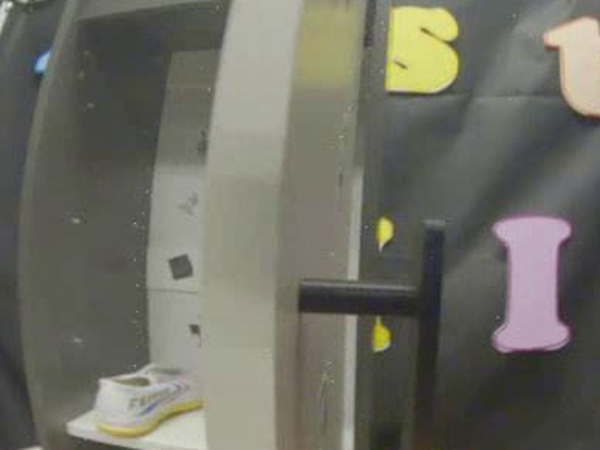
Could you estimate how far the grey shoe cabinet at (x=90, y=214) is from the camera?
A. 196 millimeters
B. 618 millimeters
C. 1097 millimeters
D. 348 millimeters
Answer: B
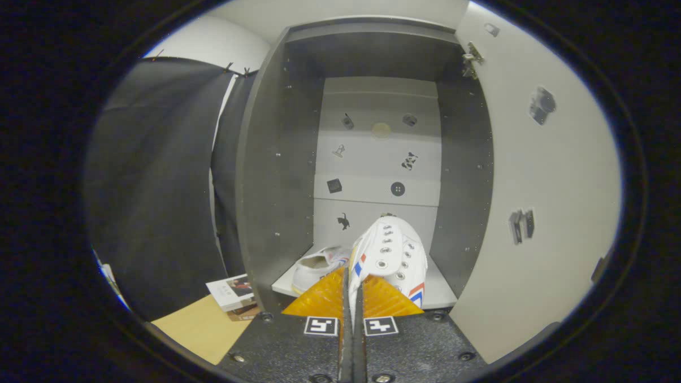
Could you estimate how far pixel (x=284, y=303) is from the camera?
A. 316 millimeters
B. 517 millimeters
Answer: A
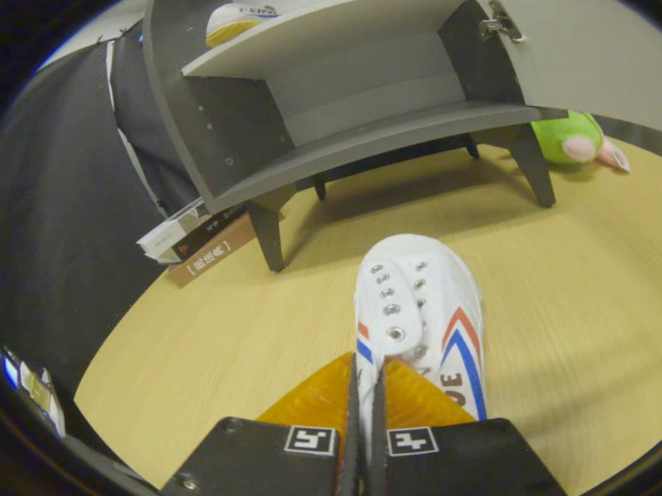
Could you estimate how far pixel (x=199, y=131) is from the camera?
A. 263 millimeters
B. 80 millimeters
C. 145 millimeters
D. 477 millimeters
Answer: A
